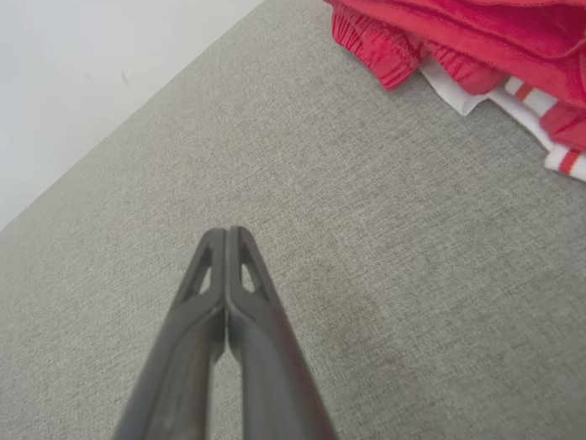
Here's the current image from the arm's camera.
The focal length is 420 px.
Give me the range from the camera to the garment near [544, 13]. Answer in cm.
Answer:
Approximately 13.0 centimetres.
Which sits closer to the camera, the spot at pixel [256, 80] or the spot at pixel [70, 79], in this frame?
Answer:
The spot at pixel [256, 80].
Who's farther from the camera here, the spot at pixel [577, 213] or the spot at pixel [360, 1]?
Answer:
The spot at pixel [360, 1].
In the actual world, the garment near [544, 13] is how far from the spot at pixel [360, 1] (cm)?
Answer:
Approximately 7.0 centimetres.
Estimate the distance from the camera to the spot at pixel [525, 310]. Answer in cm.
Answer:
Approximately 12.7 centimetres.
